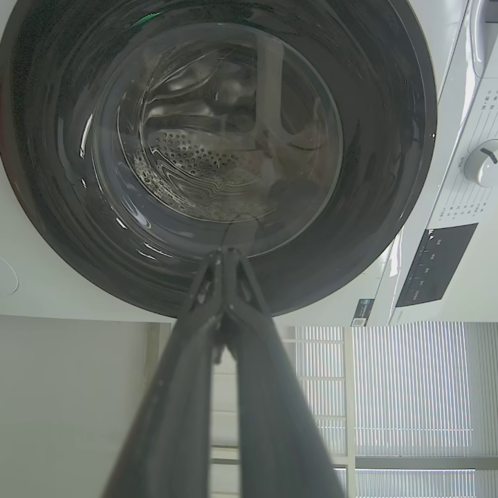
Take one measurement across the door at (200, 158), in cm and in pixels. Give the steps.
True size ≈ 50.3 cm
Opposite edges: (1, 158), (431, 158)
Size in pixels = 431 - 1 = 430 px
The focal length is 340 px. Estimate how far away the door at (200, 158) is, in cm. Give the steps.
Distance from the camera = focal length × true size / size in pixels = 340 × 50.3 / 430 = 39.8 cm
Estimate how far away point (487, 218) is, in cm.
49.4
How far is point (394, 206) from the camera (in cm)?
41.7
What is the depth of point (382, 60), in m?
0.34
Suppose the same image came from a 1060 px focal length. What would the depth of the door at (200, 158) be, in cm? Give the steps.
Distance from the camera = focal length × true size / size in pixels = 1060 × 50.3 / 430 = 124.0 cm
